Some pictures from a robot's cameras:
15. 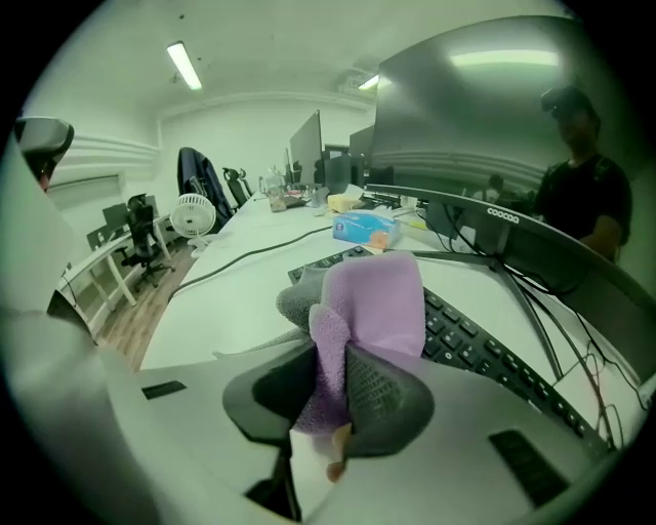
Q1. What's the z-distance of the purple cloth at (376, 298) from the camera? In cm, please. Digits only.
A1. 11.5

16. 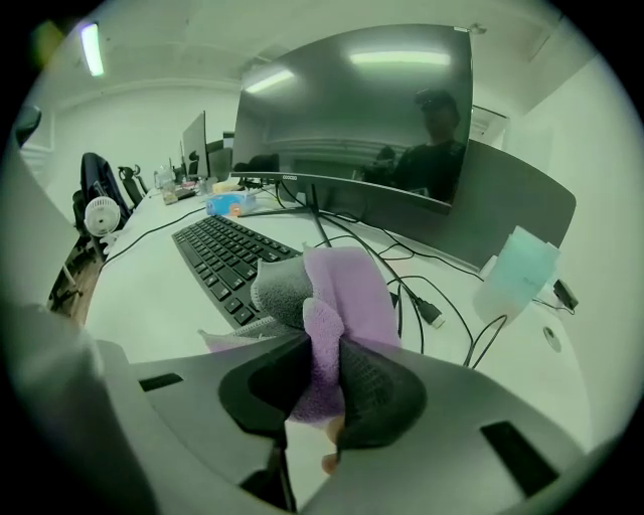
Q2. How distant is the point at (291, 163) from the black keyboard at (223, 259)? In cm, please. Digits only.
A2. 25.3

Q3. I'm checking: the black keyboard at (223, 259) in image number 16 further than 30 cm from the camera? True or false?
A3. False

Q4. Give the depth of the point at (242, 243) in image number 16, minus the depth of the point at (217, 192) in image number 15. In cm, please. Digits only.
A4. -46.5

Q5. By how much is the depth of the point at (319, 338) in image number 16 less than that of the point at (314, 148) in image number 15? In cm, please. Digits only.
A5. 58.7

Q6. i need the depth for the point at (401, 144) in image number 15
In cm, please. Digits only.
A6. 26.1

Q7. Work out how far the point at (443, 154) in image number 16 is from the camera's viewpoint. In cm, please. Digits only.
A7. 16.4

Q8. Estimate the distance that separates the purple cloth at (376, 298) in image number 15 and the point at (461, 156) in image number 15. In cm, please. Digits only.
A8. 26.0

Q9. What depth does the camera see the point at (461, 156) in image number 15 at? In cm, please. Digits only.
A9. 16.8

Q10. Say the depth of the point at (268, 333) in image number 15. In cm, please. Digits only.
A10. 15.1

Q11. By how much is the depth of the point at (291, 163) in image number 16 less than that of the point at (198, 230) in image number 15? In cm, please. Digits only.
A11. 8.3

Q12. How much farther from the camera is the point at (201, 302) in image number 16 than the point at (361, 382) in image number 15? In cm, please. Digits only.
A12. 8.2

